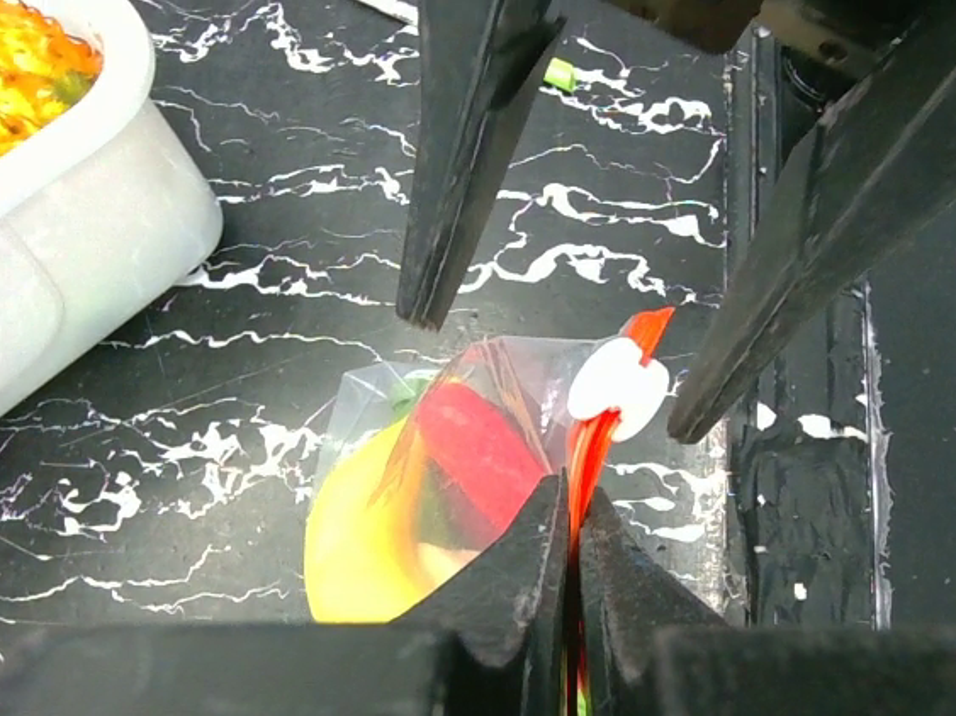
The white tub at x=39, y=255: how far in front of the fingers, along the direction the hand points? 0.169 meters
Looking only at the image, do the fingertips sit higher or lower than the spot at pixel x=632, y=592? Higher
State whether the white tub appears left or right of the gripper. Left
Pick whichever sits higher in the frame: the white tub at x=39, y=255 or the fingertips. The white tub at x=39, y=255
